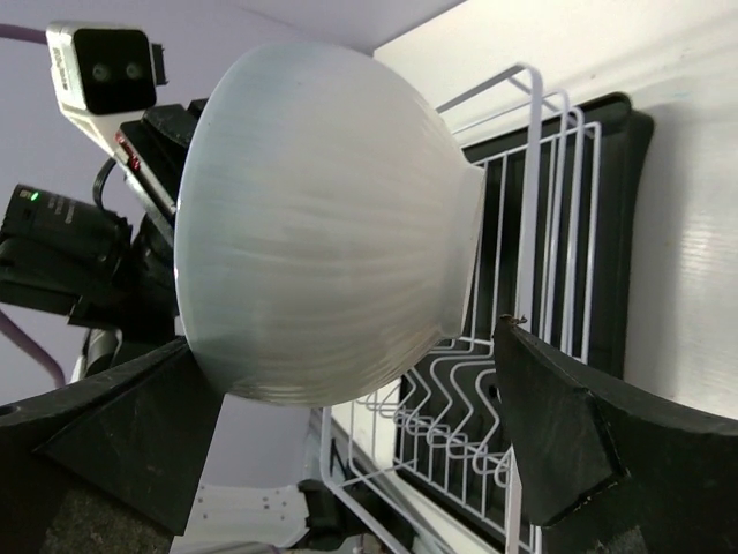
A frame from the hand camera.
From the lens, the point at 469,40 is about 60.2 centimetres away.
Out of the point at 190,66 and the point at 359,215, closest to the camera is the point at 359,215.
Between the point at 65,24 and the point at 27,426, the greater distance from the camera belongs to the point at 65,24.
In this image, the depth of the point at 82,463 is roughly 7.5 centimetres.
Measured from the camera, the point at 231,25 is 77.0 centimetres away.
